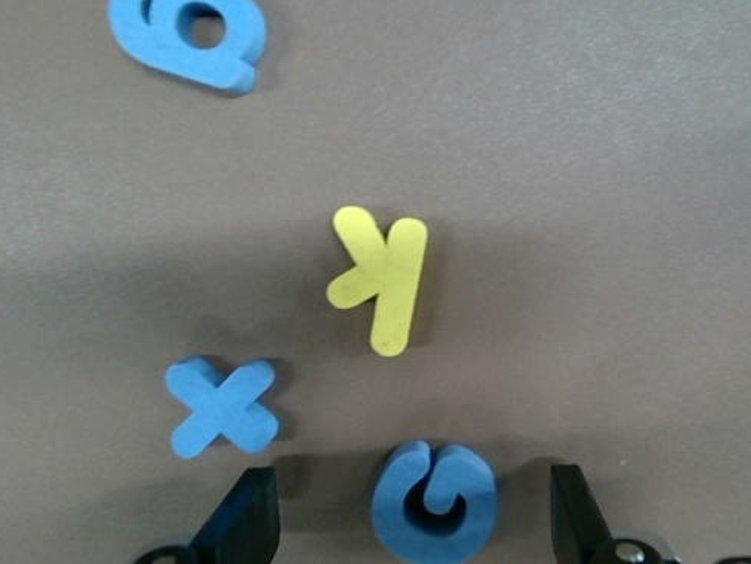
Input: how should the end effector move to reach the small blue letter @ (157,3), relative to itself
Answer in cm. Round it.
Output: left 6 cm, up 12 cm and back 2 cm
